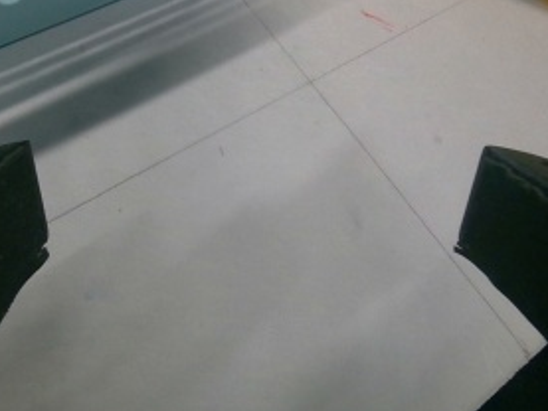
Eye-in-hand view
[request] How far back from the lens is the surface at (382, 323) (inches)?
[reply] approx. 5.2 in
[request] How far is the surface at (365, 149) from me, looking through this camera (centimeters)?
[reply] approx. 15.1 cm
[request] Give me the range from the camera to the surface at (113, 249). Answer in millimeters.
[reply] approx. 120 mm
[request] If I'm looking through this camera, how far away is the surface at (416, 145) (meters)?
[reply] approx. 0.156 m
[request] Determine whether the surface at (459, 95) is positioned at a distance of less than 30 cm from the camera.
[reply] yes
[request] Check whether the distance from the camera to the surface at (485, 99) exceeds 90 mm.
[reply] yes
